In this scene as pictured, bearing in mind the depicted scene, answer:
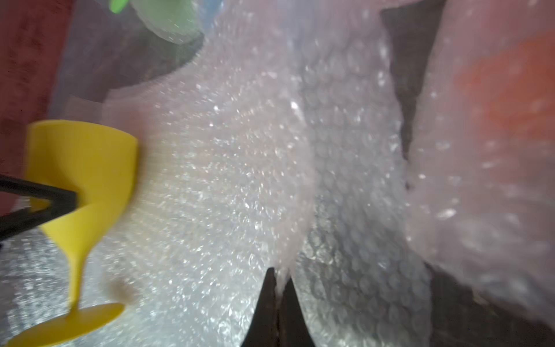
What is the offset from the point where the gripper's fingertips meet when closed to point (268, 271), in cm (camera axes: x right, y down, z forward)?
(-0.3, -0.7, -0.5)

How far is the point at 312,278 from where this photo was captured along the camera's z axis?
4.85 inches

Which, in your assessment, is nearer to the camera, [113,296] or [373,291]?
[373,291]

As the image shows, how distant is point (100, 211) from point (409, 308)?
0.802ft

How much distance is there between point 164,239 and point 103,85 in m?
0.303

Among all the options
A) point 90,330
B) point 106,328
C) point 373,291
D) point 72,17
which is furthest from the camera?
point 72,17

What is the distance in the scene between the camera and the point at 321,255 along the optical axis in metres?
0.122

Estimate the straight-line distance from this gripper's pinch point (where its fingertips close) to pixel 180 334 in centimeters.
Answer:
12.1

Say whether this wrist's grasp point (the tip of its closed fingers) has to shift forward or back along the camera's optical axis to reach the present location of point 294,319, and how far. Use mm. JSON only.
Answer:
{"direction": "back", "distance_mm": 30}

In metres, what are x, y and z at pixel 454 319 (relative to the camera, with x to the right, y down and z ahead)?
(0.086, 0.066, 0.092)

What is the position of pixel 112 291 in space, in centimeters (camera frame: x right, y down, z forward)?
(-17.6, 12.3, 21.2)

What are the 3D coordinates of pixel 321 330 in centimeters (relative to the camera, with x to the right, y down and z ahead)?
(2.8, 8.9, 11.6)

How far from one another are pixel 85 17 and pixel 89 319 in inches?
22.28

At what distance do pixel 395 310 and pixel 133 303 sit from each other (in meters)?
0.227

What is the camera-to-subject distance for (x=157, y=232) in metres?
0.188

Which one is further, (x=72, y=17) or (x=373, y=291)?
(x=72, y=17)

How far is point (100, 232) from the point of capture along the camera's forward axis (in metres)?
0.182

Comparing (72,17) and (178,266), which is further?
(72,17)

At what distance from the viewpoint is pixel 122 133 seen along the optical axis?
197 millimetres

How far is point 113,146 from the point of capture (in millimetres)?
189

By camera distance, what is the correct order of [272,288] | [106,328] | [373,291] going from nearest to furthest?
[272,288], [373,291], [106,328]

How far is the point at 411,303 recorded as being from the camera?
0.100m

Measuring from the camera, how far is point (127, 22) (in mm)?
320

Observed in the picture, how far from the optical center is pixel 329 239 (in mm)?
121

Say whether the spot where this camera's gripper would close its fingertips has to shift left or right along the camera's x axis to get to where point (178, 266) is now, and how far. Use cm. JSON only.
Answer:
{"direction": "left", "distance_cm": 8.3}

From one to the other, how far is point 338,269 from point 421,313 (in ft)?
0.138

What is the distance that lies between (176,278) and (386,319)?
0.156 metres
